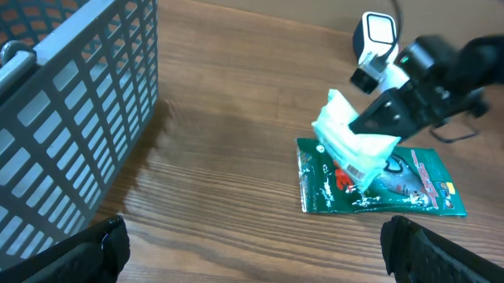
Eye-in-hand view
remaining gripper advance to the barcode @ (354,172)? 0.231 m
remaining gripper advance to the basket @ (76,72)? 0.153 m
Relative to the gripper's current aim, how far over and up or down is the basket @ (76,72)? 0.153 m left, 0.020 m up
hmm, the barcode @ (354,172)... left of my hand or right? Right
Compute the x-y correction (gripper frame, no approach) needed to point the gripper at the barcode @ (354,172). 0.129 m right, 0.132 m down
